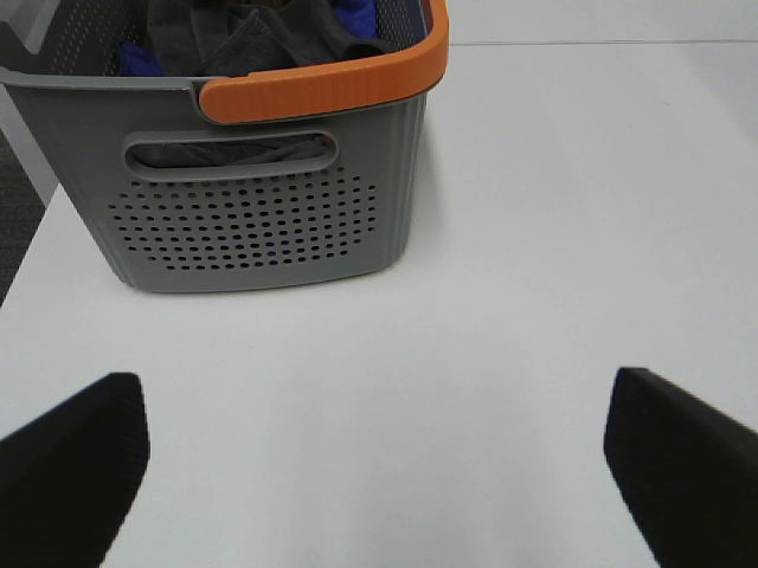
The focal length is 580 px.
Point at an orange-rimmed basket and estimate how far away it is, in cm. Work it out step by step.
Pixel: (320, 98)
Endpoints: (40, 146), (417, 146)
Size in pixels = 417 - 40 = 377 px
Real size ~ 22.1 cm
Depth = focal length * real size / size in pixels = 580 * 22.1 / 377 = 34.0 cm
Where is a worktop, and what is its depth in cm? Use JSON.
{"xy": [532, 237], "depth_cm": 49.4}
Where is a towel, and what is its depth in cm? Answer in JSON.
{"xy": [242, 43], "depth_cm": 46.0}
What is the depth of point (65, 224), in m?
0.50
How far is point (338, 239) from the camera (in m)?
0.42
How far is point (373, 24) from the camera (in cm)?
56.3
